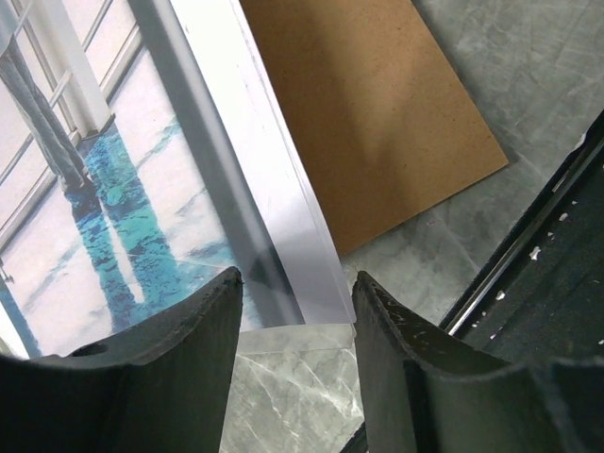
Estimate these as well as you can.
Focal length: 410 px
Question: Relative to the camera, is the spot at pixel (316,43) farther off than the spot at pixel (99,290)?
Answer: no

Question: What's the distance to the spot at pixel (353,209) from the camera position (inches)? Reply in plain English.
Answer: The depth of the spot at pixel (353,209) is 6.5 in.

Question: What's the depth to the spot at pixel (254,401) (inches)? Reply in plain English.
Answer: The depth of the spot at pixel (254,401) is 8.7 in.

